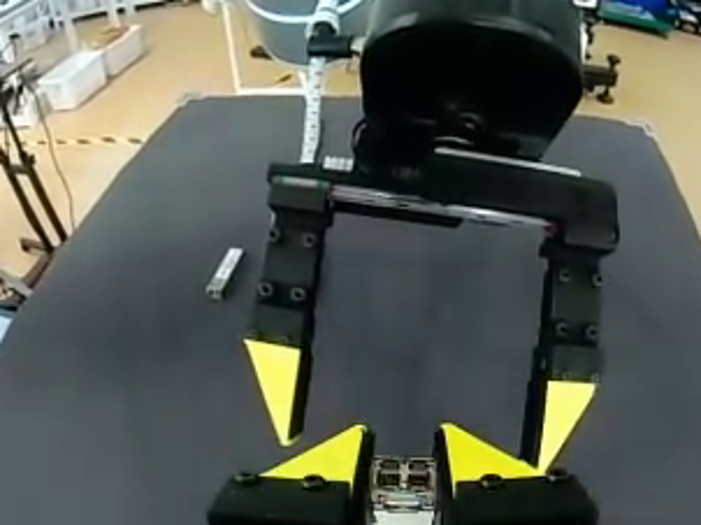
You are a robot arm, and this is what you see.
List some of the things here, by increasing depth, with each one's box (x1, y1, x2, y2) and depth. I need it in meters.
white storage box: [39, 51, 109, 112]; 2.327 m
white storage box: [102, 26, 144, 77]; 2.637 m

